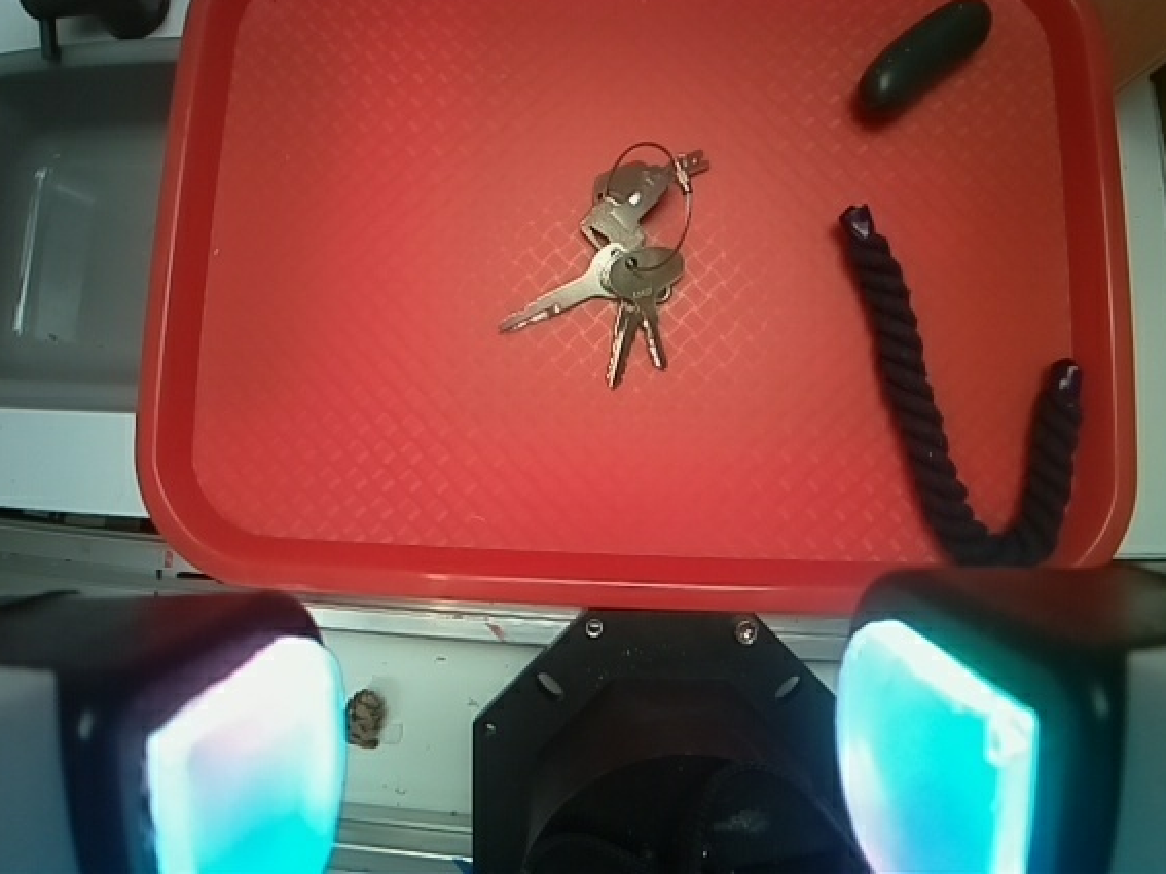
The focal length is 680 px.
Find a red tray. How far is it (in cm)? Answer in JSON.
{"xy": [358, 443], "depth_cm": 28.6}
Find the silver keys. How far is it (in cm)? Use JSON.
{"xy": [622, 266], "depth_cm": 28.9}
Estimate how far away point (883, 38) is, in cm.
30.1
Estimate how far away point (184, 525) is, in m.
0.27
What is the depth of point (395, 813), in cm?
27.5
